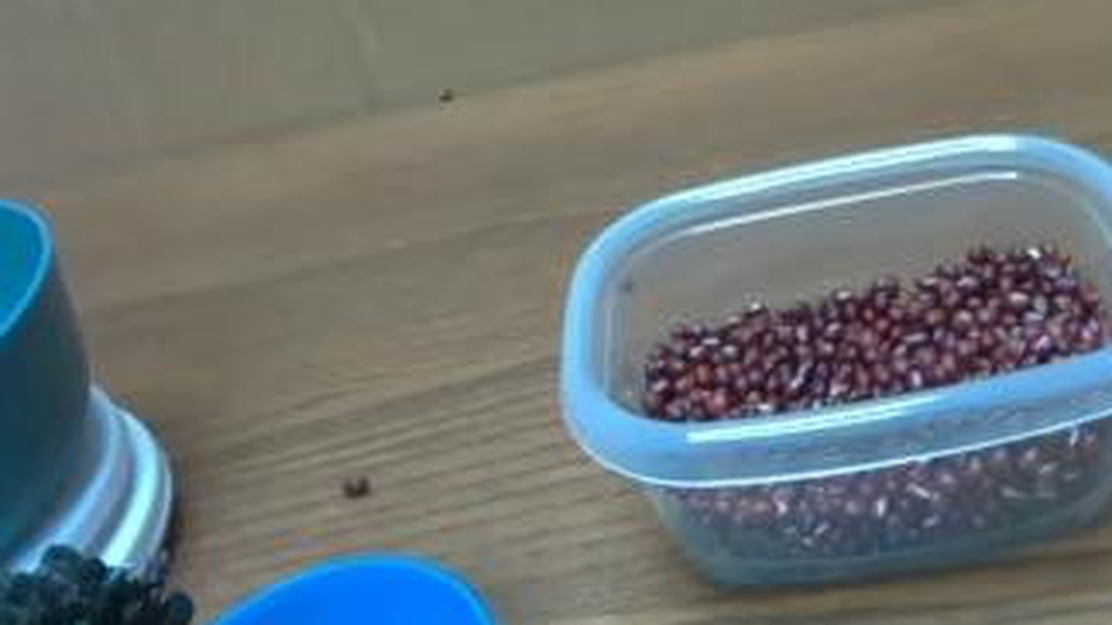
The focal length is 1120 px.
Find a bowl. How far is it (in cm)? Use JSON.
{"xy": [894, 485], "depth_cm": 26.6}
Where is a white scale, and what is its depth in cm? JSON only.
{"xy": [108, 520], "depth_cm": 33.6}
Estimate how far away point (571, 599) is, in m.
0.314
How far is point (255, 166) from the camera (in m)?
0.607
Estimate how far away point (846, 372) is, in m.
0.332
